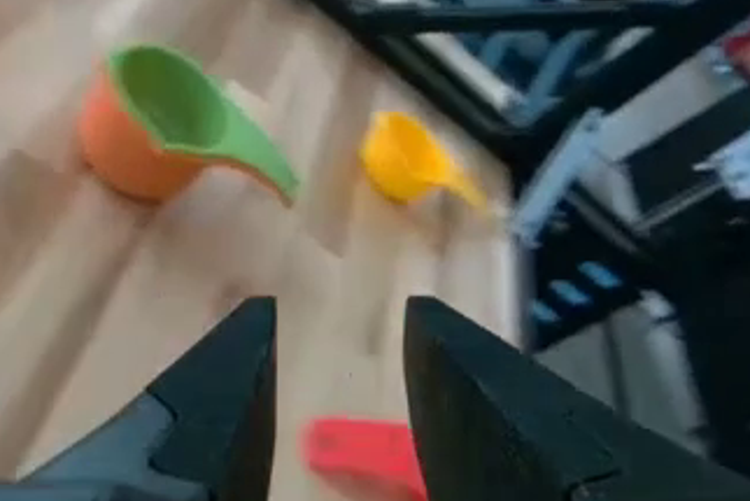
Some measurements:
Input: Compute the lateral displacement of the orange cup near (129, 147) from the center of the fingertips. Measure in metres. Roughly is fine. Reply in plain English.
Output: Measured sideways from the fingers, the position of the orange cup near (129, 147) is 0.10 metres left.
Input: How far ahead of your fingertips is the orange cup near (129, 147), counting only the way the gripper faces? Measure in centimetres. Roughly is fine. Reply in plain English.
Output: The forward offset of the orange cup near (129, 147) from the gripper's fingertips along the gripper's axis is 31 centimetres.
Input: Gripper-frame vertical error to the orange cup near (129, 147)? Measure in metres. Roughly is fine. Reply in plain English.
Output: The up/down offset of the orange cup near (129, 147) from the tool axis, in the end effector's frame, is 0.06 metres down.
